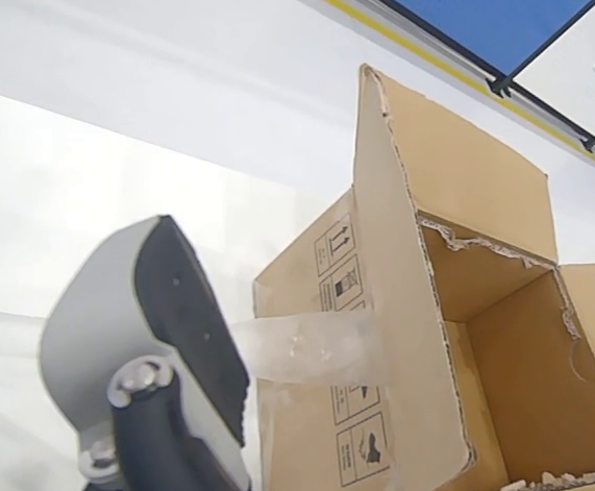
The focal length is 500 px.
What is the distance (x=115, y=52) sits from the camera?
4.746 ft

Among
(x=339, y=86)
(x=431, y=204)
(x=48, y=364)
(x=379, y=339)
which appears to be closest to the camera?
(x=48, y=364)

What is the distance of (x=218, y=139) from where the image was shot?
58.63 inches

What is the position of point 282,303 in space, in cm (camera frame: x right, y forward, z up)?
(-1.0, 42.8, -4.8)

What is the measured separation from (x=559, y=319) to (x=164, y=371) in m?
0.52

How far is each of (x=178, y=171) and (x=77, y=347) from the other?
17.73 inches

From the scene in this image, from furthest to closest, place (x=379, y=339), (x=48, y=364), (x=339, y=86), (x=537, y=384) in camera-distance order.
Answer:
1. (x=339, y=86)
2. (x=537, y=384)
3. (x=379, y=339)
4. (x=48, y=364)

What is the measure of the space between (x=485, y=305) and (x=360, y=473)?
349 mm

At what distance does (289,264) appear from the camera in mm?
433

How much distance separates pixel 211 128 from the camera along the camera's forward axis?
58.76 inches

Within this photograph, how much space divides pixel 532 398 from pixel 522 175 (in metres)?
0.26

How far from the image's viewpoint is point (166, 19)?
1.63 metres

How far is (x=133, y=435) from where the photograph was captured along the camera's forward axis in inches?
3.30

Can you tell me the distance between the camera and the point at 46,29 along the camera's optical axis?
1360mm

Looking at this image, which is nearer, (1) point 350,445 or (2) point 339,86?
(1) point 350,445

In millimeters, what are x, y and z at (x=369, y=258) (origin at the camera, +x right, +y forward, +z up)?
(46, 322, -8)

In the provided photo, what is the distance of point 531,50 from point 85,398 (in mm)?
3345

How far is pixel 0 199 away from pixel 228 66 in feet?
4.50

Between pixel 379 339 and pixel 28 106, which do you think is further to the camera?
pixel 28 106

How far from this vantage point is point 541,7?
2563mm

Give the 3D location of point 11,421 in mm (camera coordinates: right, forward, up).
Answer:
(-172, 354, -108)

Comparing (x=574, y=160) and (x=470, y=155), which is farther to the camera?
(x=574, y=160)

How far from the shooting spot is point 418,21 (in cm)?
260.0
